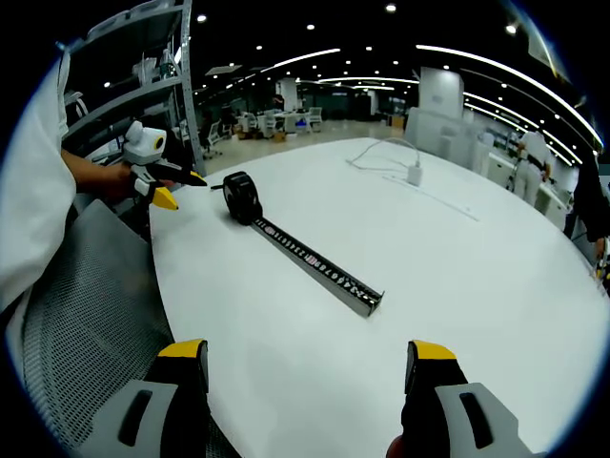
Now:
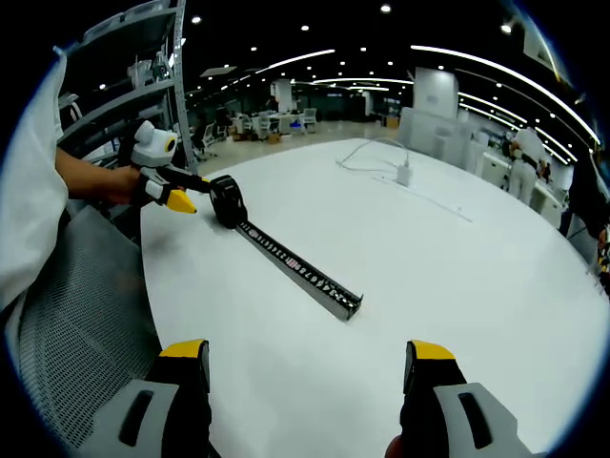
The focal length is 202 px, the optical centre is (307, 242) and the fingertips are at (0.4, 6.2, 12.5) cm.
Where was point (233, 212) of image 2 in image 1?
[248, 209]
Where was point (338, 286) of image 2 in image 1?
[359, 283]
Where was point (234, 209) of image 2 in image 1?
[249, 206]
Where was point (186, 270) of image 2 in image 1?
[198, 266]
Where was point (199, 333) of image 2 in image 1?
[203, 333]
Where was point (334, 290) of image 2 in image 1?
[354, 287]
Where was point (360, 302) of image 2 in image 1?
[381, 299]
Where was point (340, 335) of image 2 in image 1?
[355, 332]
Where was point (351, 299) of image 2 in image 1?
[372, 296]
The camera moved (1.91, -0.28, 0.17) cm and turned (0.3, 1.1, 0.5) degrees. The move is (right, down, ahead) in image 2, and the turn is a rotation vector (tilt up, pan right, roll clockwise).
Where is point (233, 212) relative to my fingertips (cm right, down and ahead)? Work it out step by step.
Same point in image 1: (248, 209)
Lens distortion: too large to triangulate
Estimated depth ≈ 32.7 cm
Right of the camera ≈ -12.6 cm
Down from the camera ≈ -5.2 cm
Offset = (right, down, depth) - fingertips = (-12.6, -5.2, 32.7) - (0.4, 6.2, 12.5) = (-13.0, -11.4, 20.2) cm
Would the fingertips close on that exact spot? no
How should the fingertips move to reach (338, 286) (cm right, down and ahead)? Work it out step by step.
Same point in image 1: (359, 283)
Lens distortion: small
Corrected for the turn = (359, 283) rotated by (-0.3, -1.1, -0.5) degrees = (355, 283)
Parallax in x = 355 - 338 = 17 px
Pixels from centre = 355 - 307 = 48 px
Depth = (focal length · move right - pixels from centre · move ahead) / parallax = (202 · 1.91 - 48 · 0.17) / 17 = (385.82 - 8.16) / 17 = 377.66 / 17 = 22.2 cm
Right of the camera = (x - centre x) · depth / focal length = (338 - 307) · 22.2 / 202 = 3.4 cm
Down from the camera = (y - centre y) · depth / focal length = (286 - 242) · 22.2 / 202 = 4.8 cm
Offset = (right, down, depth) - fingertips = (3.4, 4.8, 22.2) - (0.4, 6.2, 12.5) = (3.0, -1.4, 9.7) cm
Would the fingertips close on that exact spot? no
